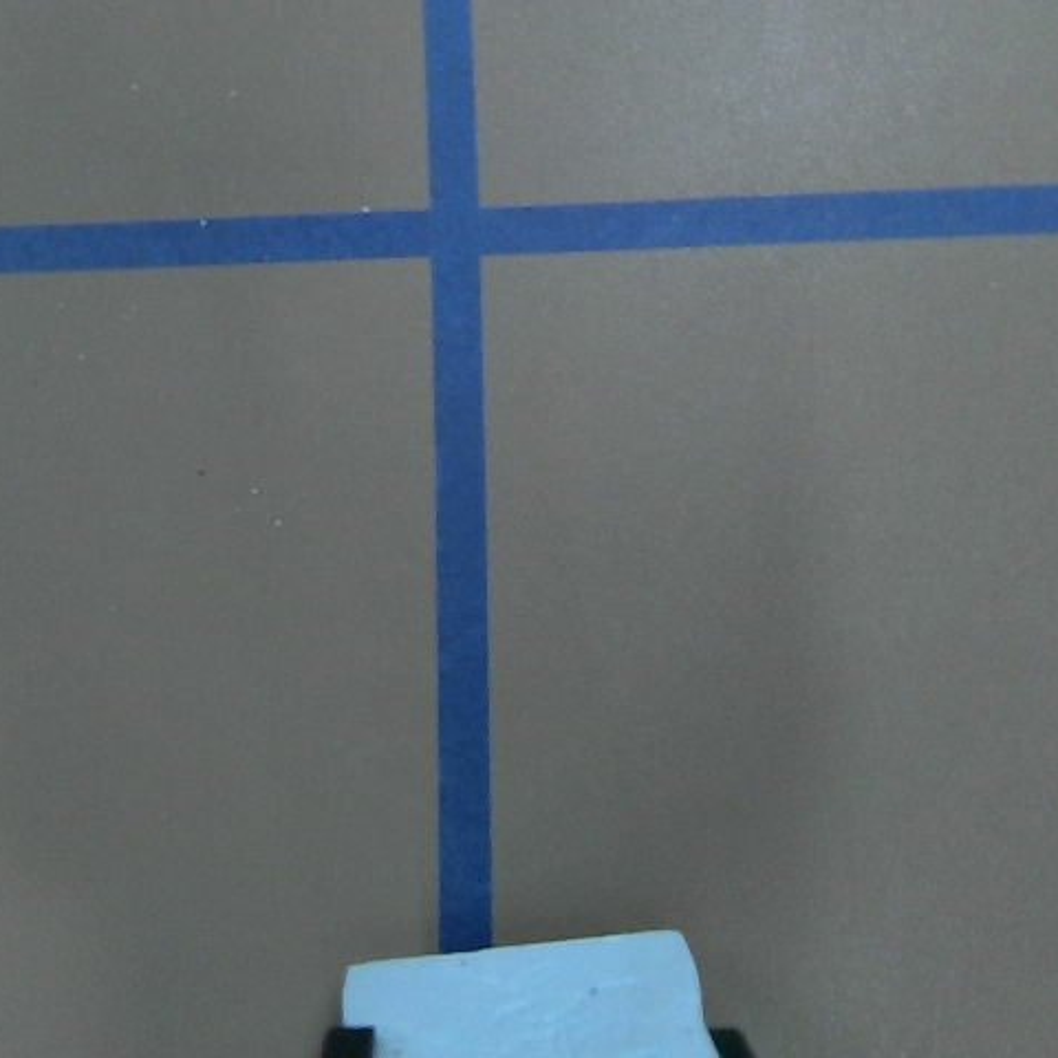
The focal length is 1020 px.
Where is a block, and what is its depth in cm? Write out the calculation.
Location: (525, 999)
Endpoints: (347, 994), (697, 994)
Apparent span = 697 − 347 = 350 px
Actual span ≈ 5.9 cm
Depth = focal length × actual span ÷ apparent span = 1020 × 5.9 ÷ 350 = 17.2 cm
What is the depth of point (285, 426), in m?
0.204
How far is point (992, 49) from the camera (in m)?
0.204
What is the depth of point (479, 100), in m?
0.209
